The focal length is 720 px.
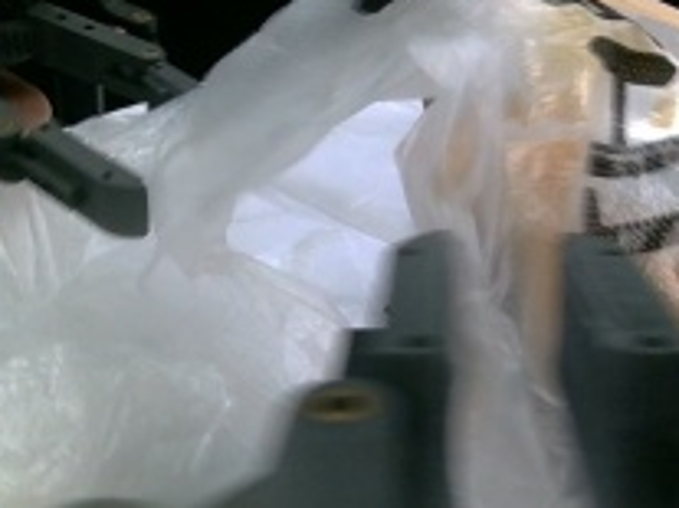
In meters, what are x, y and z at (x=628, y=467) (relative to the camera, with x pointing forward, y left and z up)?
(0.073, -0.031, -0.023)

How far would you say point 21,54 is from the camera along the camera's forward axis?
0.867 ft

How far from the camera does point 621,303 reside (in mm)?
82

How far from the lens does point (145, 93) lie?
26.3 centimetres

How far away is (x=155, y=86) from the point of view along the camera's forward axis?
260mm

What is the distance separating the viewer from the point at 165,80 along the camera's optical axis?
0.260 m

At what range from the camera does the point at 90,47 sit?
260mm

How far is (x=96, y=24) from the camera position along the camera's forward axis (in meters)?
0.267

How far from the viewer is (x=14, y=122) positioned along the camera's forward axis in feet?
0.769

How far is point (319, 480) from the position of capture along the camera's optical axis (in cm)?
6.2

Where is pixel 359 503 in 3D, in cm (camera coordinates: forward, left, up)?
(5.9, -0.2, -2.0)
